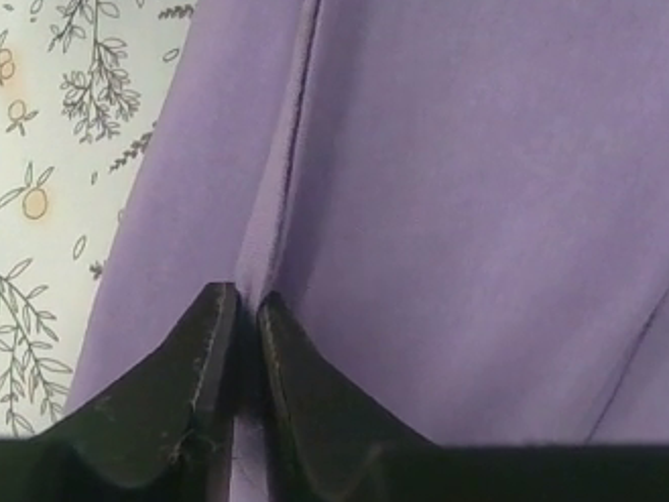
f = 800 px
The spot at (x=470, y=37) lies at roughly 6.8 inches from the camera.
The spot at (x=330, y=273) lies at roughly 6.9 inches from the camera.
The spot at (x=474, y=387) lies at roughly 7.0 inches from the camera.
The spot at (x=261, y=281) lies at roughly 6.8 inches from the camera.
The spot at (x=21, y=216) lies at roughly 8.6 inches from the camera.
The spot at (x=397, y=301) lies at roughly 7.0 inches from the camera.
